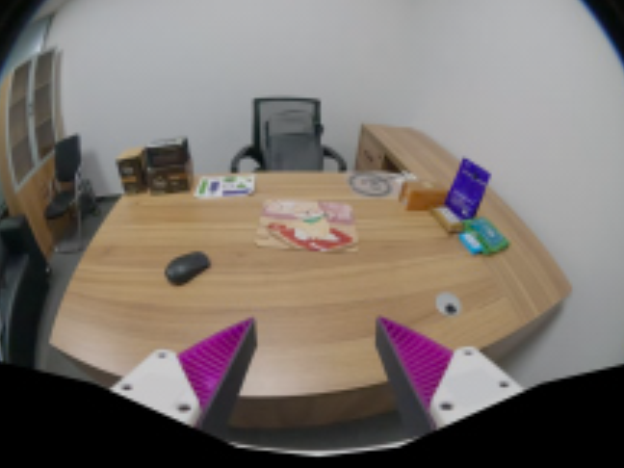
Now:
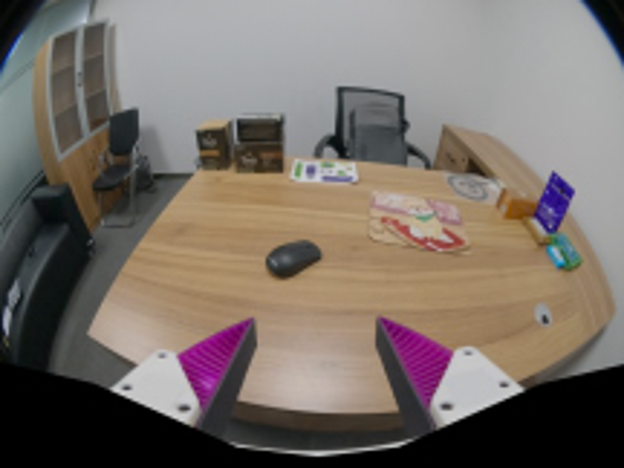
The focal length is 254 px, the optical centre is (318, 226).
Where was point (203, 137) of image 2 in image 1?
[123, 166]
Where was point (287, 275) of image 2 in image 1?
[182, 282]
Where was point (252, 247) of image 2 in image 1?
[158, 260]
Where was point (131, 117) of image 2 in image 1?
[73, 143]
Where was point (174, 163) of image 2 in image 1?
[113, 185]
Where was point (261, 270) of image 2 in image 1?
[163, 279]
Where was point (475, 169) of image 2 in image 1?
[389, 164]
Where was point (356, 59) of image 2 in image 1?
[275, 68]
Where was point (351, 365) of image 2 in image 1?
hidden
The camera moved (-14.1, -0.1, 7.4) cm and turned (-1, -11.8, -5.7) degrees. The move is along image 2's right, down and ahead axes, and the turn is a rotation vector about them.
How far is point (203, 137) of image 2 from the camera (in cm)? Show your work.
Same point in image 1: (123, 166)
Lens distortion: too large to triangulate
Depth ≈ 67.5 cm
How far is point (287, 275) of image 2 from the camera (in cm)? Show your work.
Same point in image 1: (182, 282)
Lens distortion: too large to triangulate
Depth ≈ 44.9 cm
